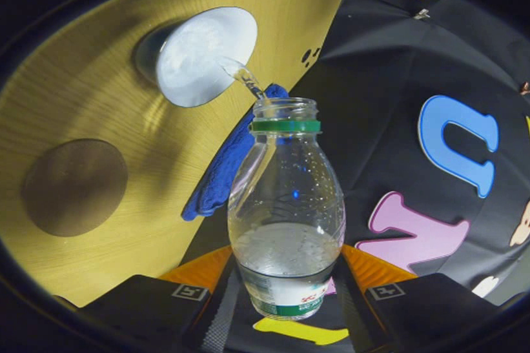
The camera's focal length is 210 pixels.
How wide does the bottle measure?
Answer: approx. 0.060 meters
